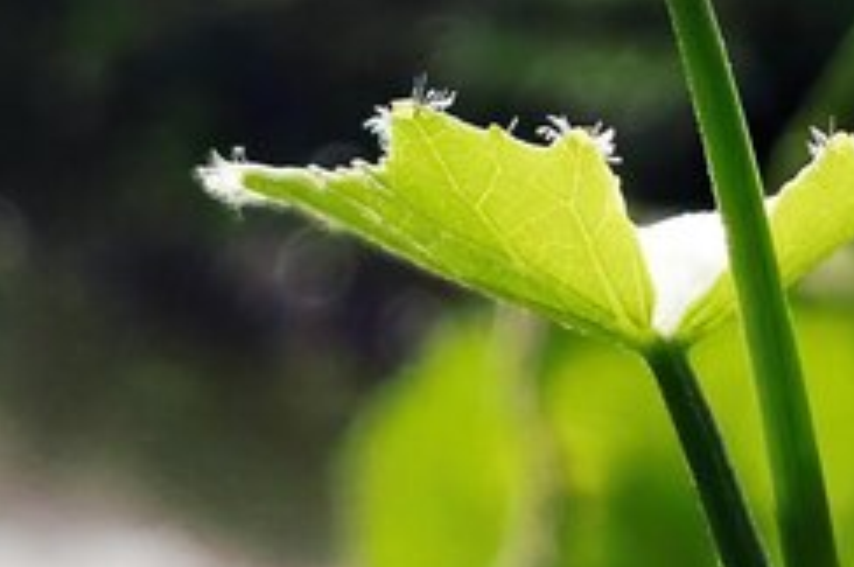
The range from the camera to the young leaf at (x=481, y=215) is 305 millimetres.
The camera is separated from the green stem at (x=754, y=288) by 293 millimetres.
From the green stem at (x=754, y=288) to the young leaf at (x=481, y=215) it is 25 millimetres.
